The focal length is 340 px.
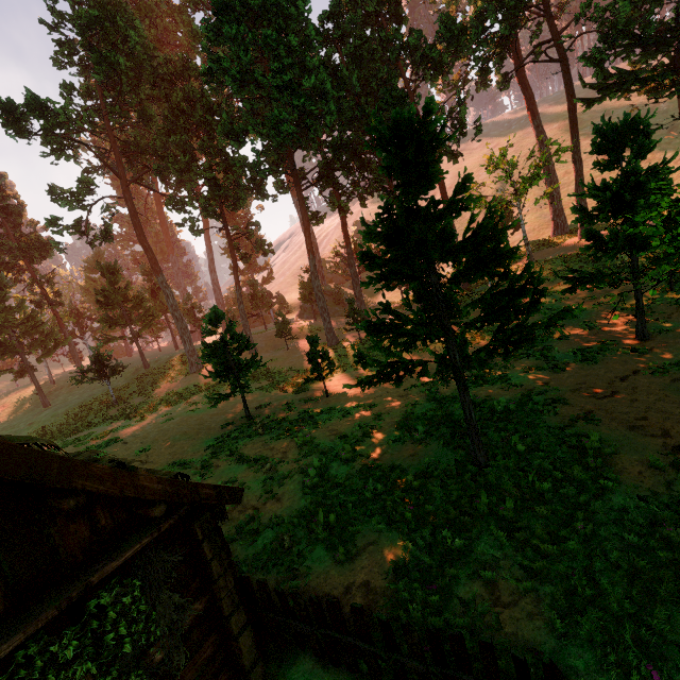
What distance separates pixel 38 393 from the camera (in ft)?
113

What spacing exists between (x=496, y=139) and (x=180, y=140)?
6502 centimetres

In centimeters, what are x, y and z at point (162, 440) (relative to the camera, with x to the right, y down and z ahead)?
(-923, 521, 1764)

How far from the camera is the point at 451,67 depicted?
26.1 meters

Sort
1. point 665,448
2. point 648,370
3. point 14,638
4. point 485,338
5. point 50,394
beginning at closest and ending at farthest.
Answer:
point 14,638 → point 665,448 → point 648,370 → point 485,338 → point 50,394

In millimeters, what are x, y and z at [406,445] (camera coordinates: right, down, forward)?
(2158, 3435, 11047)

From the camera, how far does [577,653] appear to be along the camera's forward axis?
493 centimetres

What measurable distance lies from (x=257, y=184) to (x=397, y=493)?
25.7 meters

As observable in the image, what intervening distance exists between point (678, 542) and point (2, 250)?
51046 millimetres

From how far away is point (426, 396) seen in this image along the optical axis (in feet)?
46.8

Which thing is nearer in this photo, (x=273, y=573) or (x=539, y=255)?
(x=273, y=573)

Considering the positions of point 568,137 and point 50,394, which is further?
point 568,137

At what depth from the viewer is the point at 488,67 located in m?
26.0

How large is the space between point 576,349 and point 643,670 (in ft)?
42.2

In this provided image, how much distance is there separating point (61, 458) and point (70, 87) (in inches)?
1438

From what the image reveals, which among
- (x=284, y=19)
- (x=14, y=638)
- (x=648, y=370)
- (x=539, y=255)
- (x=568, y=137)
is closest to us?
(x=14, y=638)

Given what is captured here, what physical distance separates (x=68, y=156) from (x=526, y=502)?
38.2m

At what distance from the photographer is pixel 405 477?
9.49 m

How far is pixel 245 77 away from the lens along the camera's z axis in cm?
2306

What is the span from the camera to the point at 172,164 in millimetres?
25359

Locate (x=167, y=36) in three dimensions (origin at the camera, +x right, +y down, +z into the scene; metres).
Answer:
(-21.79, -38.28, 42.91)

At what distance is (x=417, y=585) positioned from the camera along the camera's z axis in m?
6.30

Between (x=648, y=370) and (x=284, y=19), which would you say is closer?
(x=648, y=370)
